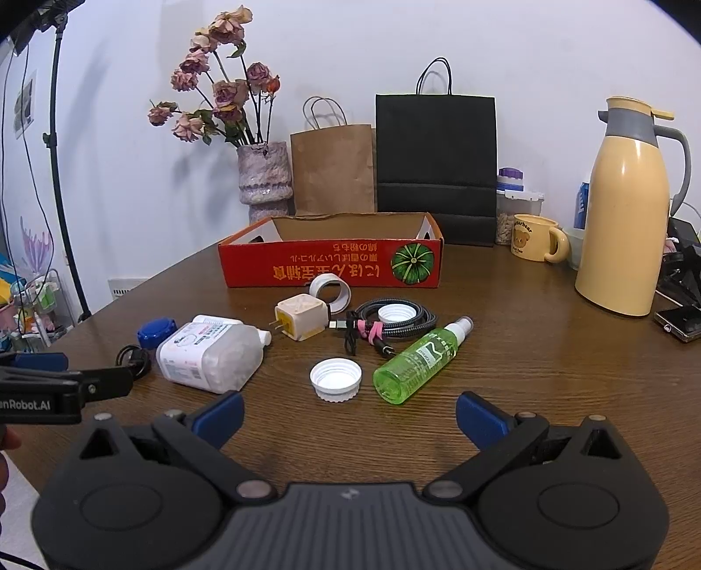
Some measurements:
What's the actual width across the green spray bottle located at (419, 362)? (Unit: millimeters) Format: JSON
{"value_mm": 31}
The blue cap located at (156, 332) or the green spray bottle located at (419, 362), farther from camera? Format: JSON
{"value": "blue cap"}
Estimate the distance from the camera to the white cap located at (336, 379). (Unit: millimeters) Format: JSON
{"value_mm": 247}
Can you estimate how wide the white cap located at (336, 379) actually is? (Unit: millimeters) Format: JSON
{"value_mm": 40}
